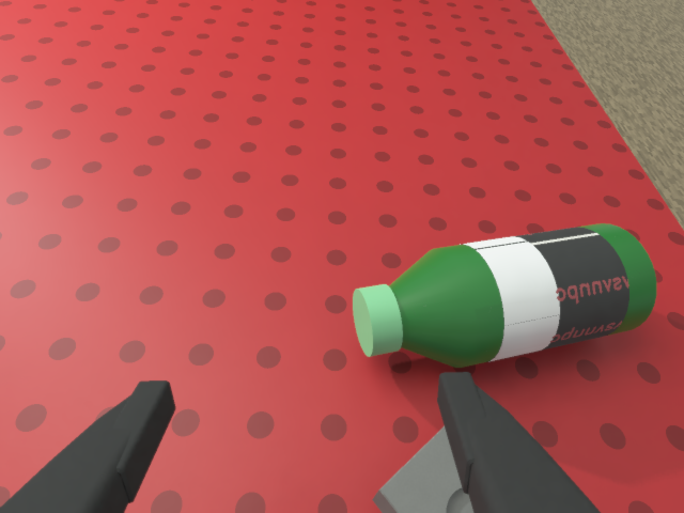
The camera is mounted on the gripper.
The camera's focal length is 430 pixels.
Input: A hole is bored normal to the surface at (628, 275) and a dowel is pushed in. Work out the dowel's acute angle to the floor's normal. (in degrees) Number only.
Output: 30
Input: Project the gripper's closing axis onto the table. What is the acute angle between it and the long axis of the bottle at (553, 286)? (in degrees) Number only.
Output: 13
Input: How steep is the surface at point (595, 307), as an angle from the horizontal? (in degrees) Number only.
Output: 53
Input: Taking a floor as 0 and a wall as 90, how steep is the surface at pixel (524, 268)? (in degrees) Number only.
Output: 7
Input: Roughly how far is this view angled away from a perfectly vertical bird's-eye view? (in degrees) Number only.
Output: 39
